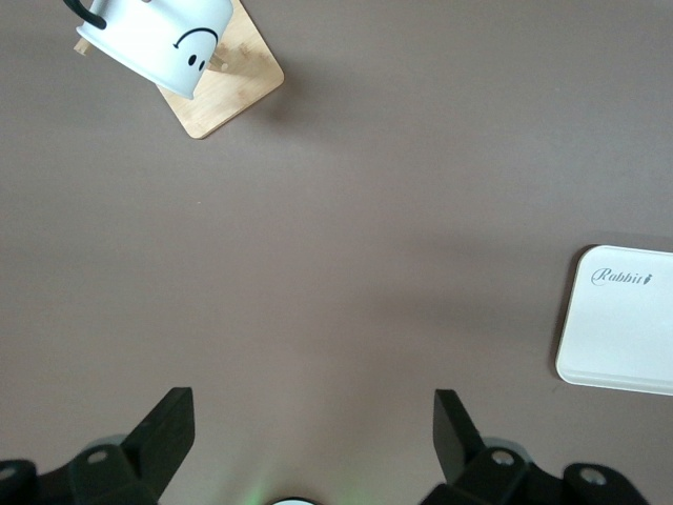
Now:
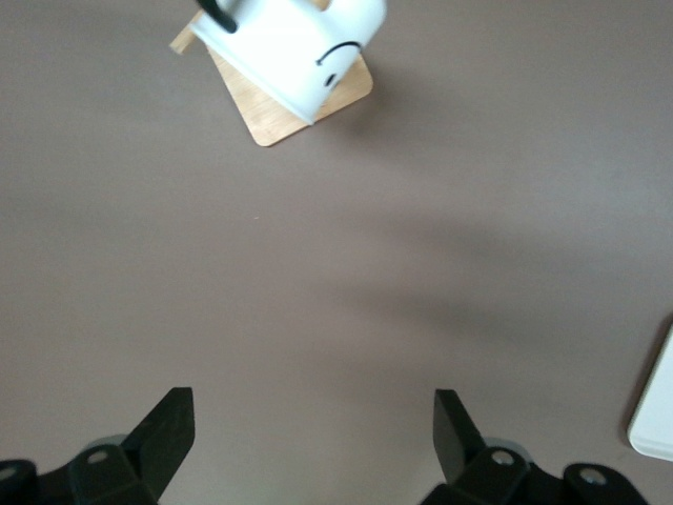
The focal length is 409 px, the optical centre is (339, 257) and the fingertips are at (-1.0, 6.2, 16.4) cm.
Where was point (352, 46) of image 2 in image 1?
[205, 32]
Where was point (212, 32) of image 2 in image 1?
[91, 31]
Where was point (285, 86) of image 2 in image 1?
[156, 69]
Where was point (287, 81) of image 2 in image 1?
[157, 64]
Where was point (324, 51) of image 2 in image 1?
[178, 37]
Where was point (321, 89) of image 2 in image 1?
[188, 68]
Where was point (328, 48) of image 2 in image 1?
[181, 35]
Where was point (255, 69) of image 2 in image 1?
[131, 59]
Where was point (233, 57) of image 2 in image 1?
[112, 51]
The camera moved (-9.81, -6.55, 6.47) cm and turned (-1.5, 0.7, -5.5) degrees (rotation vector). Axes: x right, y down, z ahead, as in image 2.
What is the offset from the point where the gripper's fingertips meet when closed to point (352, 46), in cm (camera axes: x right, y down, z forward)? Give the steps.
In image 1: (205, 32)
Lens distortion: small
Without the rotation = (205, 32) rotated by (1.5, -0.7, 5.5) degrees = (221, 5)
Disparity in x = 221 - 352 = -131 px
Pixels from centre = 221 - 339 = -118 px
Depth = (focal length * move right - pixels from centre * move ahead) / disparity = (409 * (-9.81) - (-118) * 6.47) / (-131) = (-4012.29 - (-763.46)) / (-131) = -3248.83 / (-131) = 24.8 cm
Right of the camera = (x - centre x) * depth / focal length = (352 - 339) * 24.8 / 409 = 0.8 cm
Down from the camera = (y - centre y) * depth / focal length = (46 - 257) * 24.8 / 409 = -12.8 cm
From the fingertips = (right, down, depth) - fingertips = (0.8, -12.8, 24.8) - (-1.0, 6.2, 16.4) = (1.8, -19.0, 8.4) cm
Between the fingers? no
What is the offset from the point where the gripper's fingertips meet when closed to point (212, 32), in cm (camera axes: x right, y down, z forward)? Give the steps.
In image 1: (91, 31)
Lens distortion: small
Without the rotation = (91, 31) rotated by (1.5, -0.7, 5.5) degrees = (104, -9)
Disparity in x = 104 - 212 = -108 px
Pixels from centre = 104 - 339 = -235 px
Depth = (focal length * move right - pixels from centre * move ahead) / disparity = (409 * (-9.81) - (-235) * 6.47) / (-108) = (-4012.29 - (-1520.45)) / (-108) = -2491.84 / (-108) = 23.1 cm
Right of the camera: about -7.3 cm
Down from the camera: about -12.8 cm
From the fingertips = (right, down, depth) - fingertips = (-7.3, -12.8, 23.1) - (-1.0, 6.2, 16.4) = (-6.3, -19.0, 6.7) cm
Between the fingers? no
